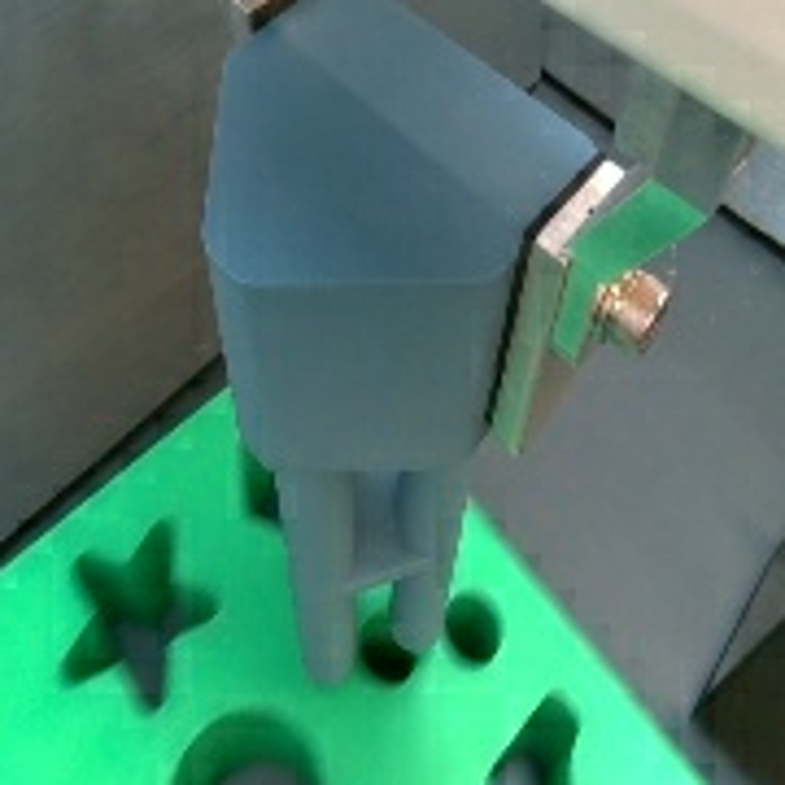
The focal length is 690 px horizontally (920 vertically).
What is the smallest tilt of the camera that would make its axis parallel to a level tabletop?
51°
